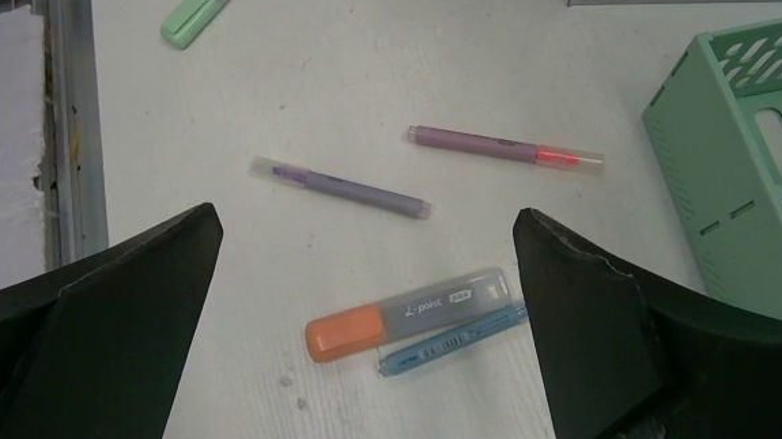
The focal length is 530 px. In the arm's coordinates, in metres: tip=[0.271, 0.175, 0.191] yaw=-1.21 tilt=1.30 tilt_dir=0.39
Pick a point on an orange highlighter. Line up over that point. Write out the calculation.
Orange highlighter: at (408, 314)
Going straight down, the gripper lands at: (408, 308)
Error right in the image ~ 0.000 m
Error up in the image ~ -0.003 m
Image right, in the arm's axes = (cos(yaw), sin(yaw)) = (cos(-1.21), sin(-1.21)) = (0.353, -0.936)
Image up, in the arm's axes = (-sin(yaw), cos(yaw)) = (0.936, 0.353)
Move = error right * image right + error up * image up = 0.000 * (0.353, -0.936) + (-0.003) * (0.936, 0.353) = (-0.003, -0.001) m
Target = tip + move = (0.271, 0.175) + (-0.003, -0.001) = (0.268, 0.174) m
Distance to move = sqrt((-0.003)**2 + (-0.001)**2) = 0.003 m
Already lined up (within 0.02 m)? 0.003 < 0.02, so yes
